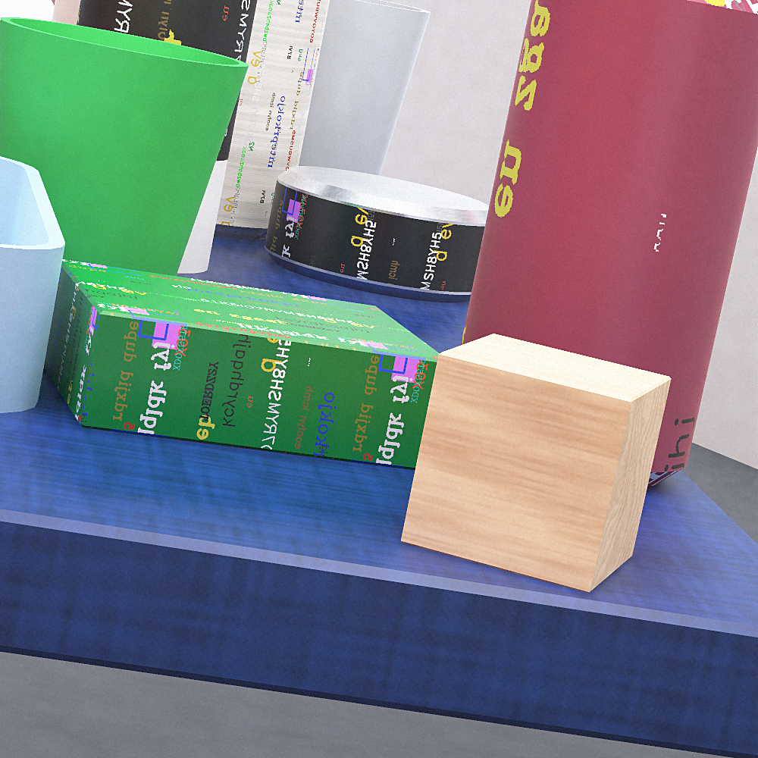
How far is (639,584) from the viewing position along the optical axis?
54.2 centimetres

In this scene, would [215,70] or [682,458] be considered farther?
[215,70]

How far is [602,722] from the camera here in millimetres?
524

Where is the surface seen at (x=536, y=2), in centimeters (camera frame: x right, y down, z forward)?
(4.1, -9.7, 63.3)

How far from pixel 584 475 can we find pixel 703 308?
0.411 ft

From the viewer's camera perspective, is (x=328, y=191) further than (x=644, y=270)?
Yes

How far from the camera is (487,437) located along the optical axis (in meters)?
0.527

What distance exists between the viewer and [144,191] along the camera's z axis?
0.754 m

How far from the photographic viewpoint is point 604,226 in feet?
2.028

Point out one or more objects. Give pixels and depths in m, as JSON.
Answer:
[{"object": "cup", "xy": [115, 135], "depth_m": 0.745}, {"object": "box", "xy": [238, 366], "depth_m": 0.592}]

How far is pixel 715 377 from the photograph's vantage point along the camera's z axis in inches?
174.11

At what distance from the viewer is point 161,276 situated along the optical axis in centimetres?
64.9

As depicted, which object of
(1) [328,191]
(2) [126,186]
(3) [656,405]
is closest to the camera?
(3) [656,405]

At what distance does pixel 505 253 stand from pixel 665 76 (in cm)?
6.2

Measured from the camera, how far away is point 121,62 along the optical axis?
737mm

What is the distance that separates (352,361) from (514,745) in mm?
1999

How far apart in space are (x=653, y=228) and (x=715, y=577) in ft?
0.333

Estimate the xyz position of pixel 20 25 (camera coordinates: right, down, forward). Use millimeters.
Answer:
(-110, -109, 753)
